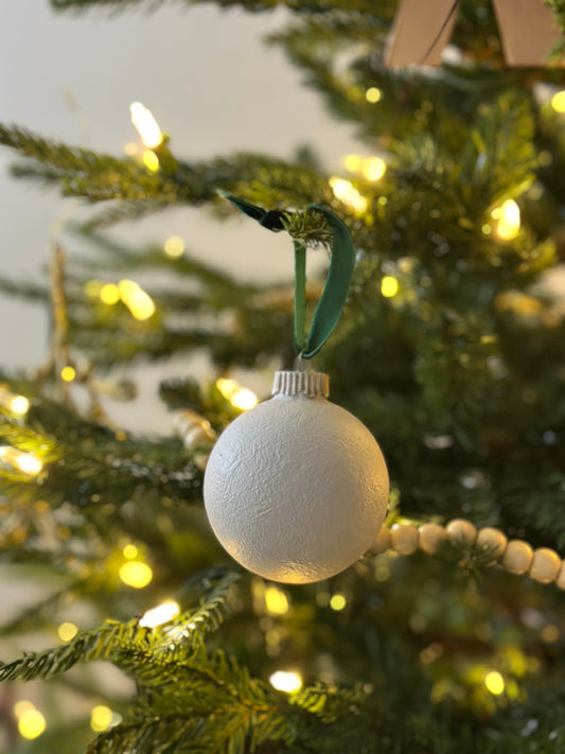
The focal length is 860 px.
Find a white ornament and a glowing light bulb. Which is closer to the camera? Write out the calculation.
White ornament: pixel (297, 484), depth ≈ 29.3 cm
Glowing light bulb: pixel (145, 125), depth ≈ 37.7 cm
Depths: 29.3 < 37.7
Closer to the camera: white ornament
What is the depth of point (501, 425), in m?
0.48
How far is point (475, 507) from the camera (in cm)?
40.2
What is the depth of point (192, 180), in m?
0.40
